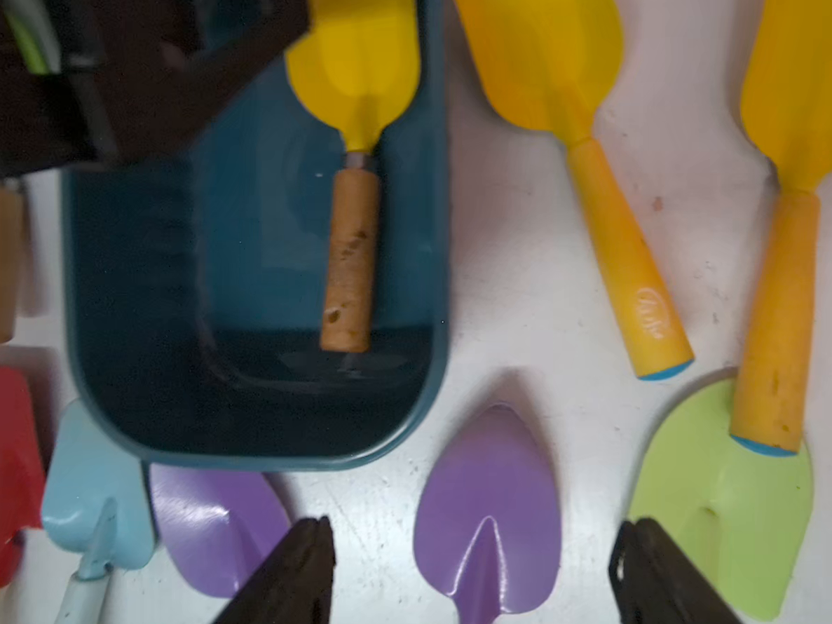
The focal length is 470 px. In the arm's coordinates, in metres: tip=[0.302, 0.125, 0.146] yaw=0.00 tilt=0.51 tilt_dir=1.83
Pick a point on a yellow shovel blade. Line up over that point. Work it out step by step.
Yellow shovel blade: pixel (356, 59)
Where the gripper would land: (530, 396)
Offset right in the image ≈ -0.085 m
Offset up in the image ≈ 0.154 m
Image right, in the arm's axes = (cos(yaw), sin(yaw)) = (cos(0.00), sin(0.00)) = (1.000, 0.000)
Image up, in the arm's axes = (-sin(yaw), cos(yaw)) = (0.000, 1.000)
Move = offset right × image right + offset up × image up = -0.085 × (1.000, 0.000) + 0.154 × (0.000, 1.000) = (-0.085, 0.154) m
Goal = tip + move = (0.302, 0.125) + (-0.085, 0.154) = (0.217, 0.279) m
Distance to move = √((-0.085)² + 0.154²) = 0.176 m
Lined up before the move (within 0.02 m)? 0.176 ≥ 0.02, so no
